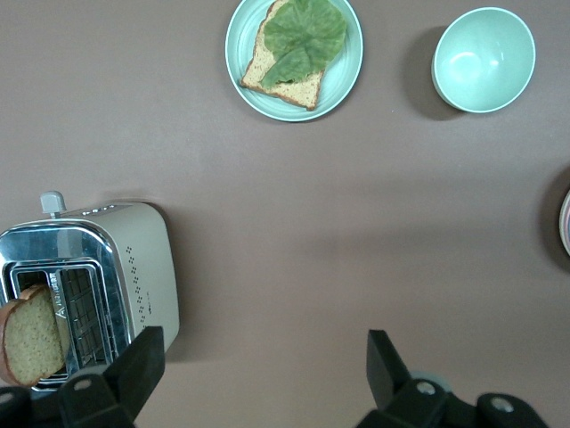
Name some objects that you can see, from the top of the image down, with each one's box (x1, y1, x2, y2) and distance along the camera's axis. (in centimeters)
- mint green plate: [225, 0, 363, 122]; 51.0 cm
- bread slice: [240, 0, 324, 111]; 50.1 cm
- green lettuce leaf: [261, 0, 346, 88]; 48.5 cm
- mint green bowl: [432, 7, 535, 113]; 49.7 cm
- silver toaster: [0, 191, 179, 391]; 39.5 cm
- bread slice: [0, 284, 64, 386]; 39.6 cm

